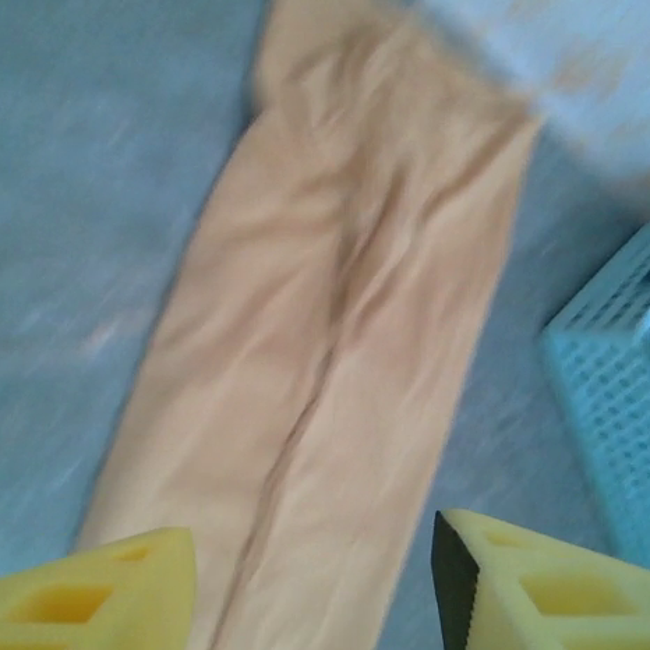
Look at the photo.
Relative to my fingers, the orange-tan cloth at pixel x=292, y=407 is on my left.
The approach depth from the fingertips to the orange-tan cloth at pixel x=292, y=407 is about 20 cm.
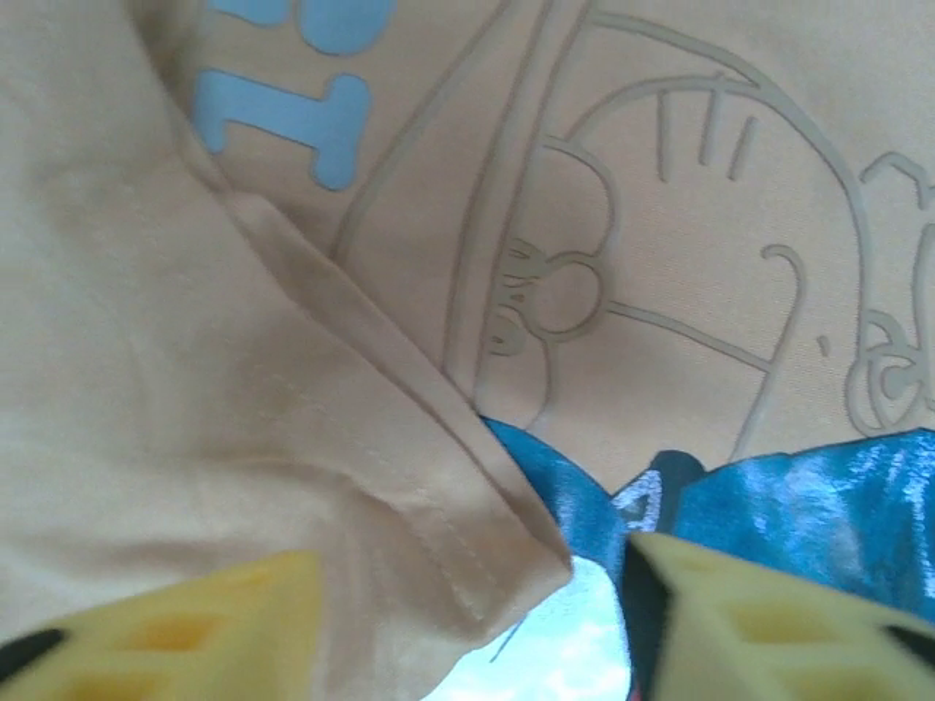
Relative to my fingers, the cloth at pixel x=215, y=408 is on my left.
